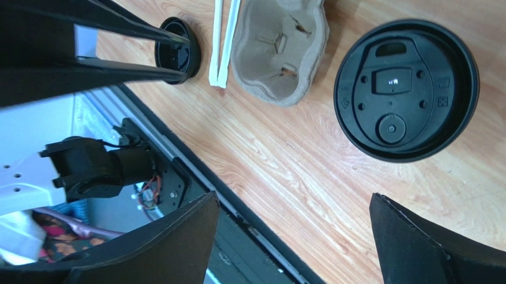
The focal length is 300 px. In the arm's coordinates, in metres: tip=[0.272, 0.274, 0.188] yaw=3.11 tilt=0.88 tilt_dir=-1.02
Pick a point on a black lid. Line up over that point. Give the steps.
Black lid: pixel (177, 56)
Spot straight below the gripper: (394, 157)
Gap right in the picture ≈ -0.322 m
Gap up in the picture ≈ 0.127 m
Picture right, in the arm's axes = (cos(yaw), sin(yaw)) = (cos(3.11), sin(3.11)) = (-1.000, 0.032)
Picture up, in the arm's axes = (-sin(yaw), cos(yaw)) = (-0.032, -1.000)
Move = gap right × picture right + gap up × picture up = -0.322 × (-1.000, 0.032) + 0.127 × (-0.032, -1.000) = (0.318, -0.137) m
Target = tip + move = (0.272, 0.274) + (0.318, -0.137) = (0.590, 0.137) m
Distance to move = √(0.318² + (-0.137)²) = 0.346 m
Lined up before the move (within 0.02 m)? 0.346 ≥ 0.02, so no
